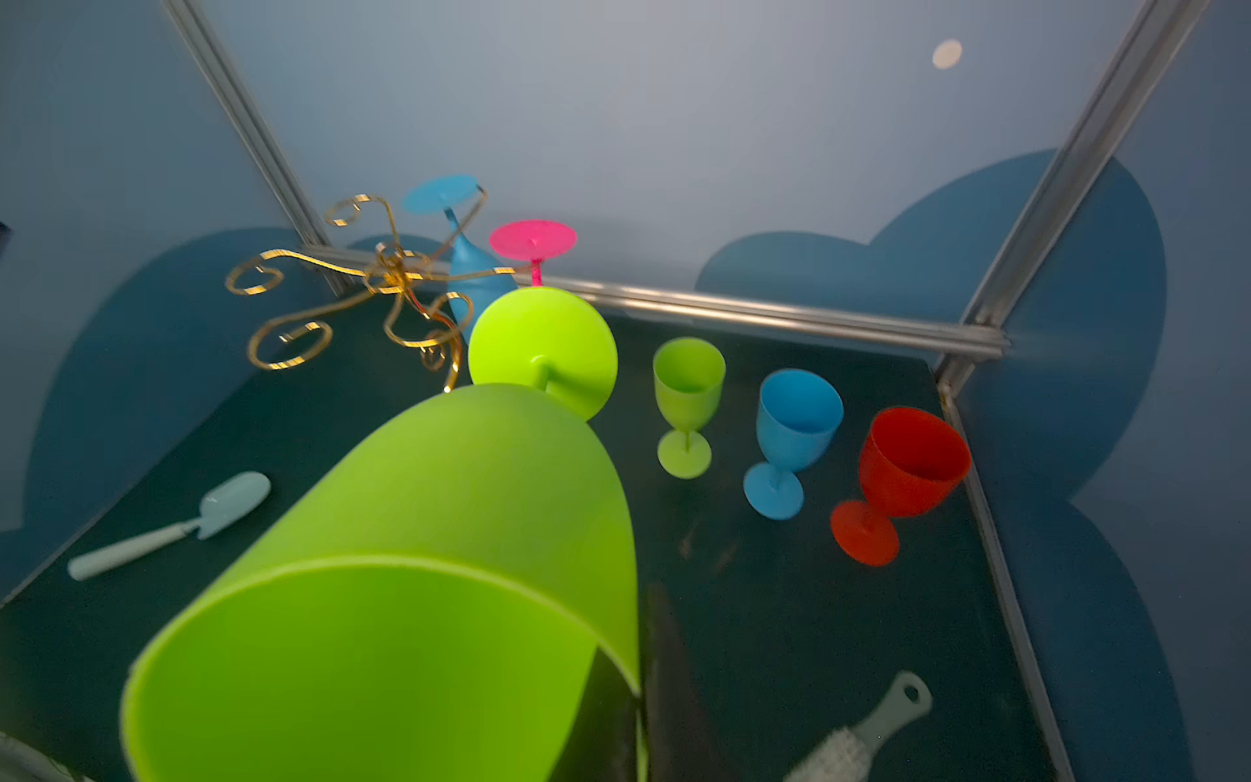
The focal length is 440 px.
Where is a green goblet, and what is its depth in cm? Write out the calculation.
Pixel: (688, 365)
Endpoints: (689, 337), (689, 478)
Size in the image = 478 - 337 = 141 px
Physical size ≈ 18.8 cm
Depth = focal length · physical size / size in the image = 440 · 18.8 / 141 = 58.7 cm
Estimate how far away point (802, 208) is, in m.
0.627
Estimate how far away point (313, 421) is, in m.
0.699
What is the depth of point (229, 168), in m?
0.748
